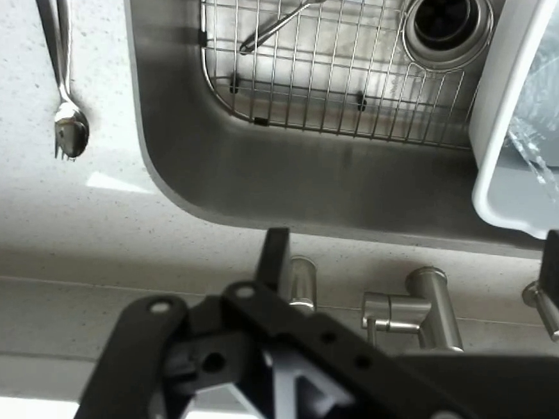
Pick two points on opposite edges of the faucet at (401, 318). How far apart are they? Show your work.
True size ≈ 10.7 cm
Opposite edges: (363, 328), (451, 307)
Size in the image = √((451 - 363)² + (328 - 307)²) = 90 px
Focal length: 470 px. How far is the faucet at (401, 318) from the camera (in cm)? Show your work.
Distance from the camera = focal length · true size / size in the image = 470 · 10.7 / 90 = 55.9 cm
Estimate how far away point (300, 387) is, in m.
0.098
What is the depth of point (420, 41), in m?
0.669
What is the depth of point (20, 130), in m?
0.469
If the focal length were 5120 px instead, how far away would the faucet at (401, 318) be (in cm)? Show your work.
Distance from the camera = focal length · true size / size in the image = 5120 · 10.7 / 90 = 608.7 cm
